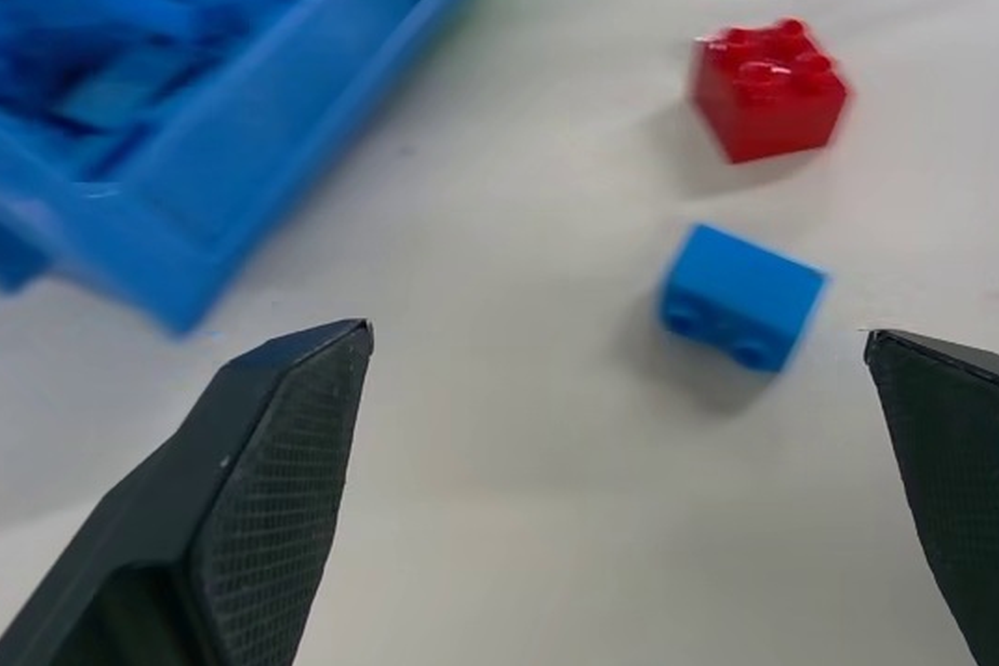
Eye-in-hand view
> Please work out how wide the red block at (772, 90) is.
About 40 millimeters.
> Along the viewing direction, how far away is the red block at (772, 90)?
About 188 millimeters.
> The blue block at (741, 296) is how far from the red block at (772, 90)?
About 64 millimeters.
